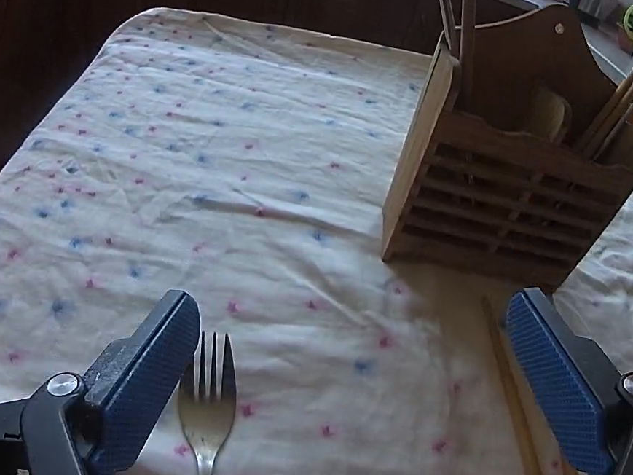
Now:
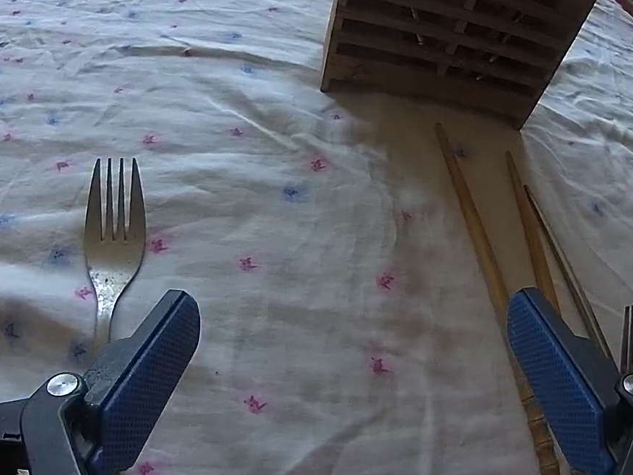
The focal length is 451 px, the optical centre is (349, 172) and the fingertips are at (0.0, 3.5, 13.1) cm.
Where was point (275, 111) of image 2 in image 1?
[346, 286]
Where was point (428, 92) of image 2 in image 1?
[476, 266]
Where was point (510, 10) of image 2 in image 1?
[559, 201]
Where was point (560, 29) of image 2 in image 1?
[599, 214]
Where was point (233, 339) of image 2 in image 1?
out of view
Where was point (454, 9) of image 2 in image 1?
[510, 201]
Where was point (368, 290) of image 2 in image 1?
[425, 453]
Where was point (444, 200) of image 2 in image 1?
[487, 370]
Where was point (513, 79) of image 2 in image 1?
[553, 256]
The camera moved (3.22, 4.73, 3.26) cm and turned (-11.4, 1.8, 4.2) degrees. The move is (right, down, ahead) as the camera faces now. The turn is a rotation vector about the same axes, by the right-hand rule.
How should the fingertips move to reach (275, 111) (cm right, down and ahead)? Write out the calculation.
In image 1: (346, 286)
Lens distortion: small
Corrected for the turn = (346, 286) rotated by (11.4, -1.8, -4.2) degrees = (337, 194)
Disparity in y = 194 - 111 = 83 px
Pixels from centre = 194 - 172 = 22 px
Depth = (focal length × move down - pixels from centre × move ahead) / disparity = (451 × 4.73 - 22 × 3.26) / 83 = (2133.23 - 71.72) / 83 = 2061.51 / 83 = 24.8 cm
Right of the camera = (x - centre x) × depth / focal length = (275 - 349) × 24.8 / 451 = -4.1 cm
Down from the camera = (y - centre y) × depth / focal length = (111 - 172) × 24.8 / 451 = -3.4 cm
From the fingertips = (right, down, depth) - fingertips = (-4.1, -3.4, 24.8) - (0.0, 3.5, 13.1) = (-4.1, -6.9, 11.7) cm
Would the fingertips close on that exact spot? no
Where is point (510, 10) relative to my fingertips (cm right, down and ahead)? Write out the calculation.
In image 1: (559, 201)
Lens distortion: too large to triangulate
Depth ≈ 23.1 cm
Right of the camera ≈ 9.1 cm
Down from the camera ≈ -9.1 cm
From the fingertips = (right, down, depth) - fingertips = (9.1, -9.1, 23.1) - (0.0, 3.5, 13.1) = (9.1, -12.6, 10.0) cm
Would the fingertips close on that exact spot? no
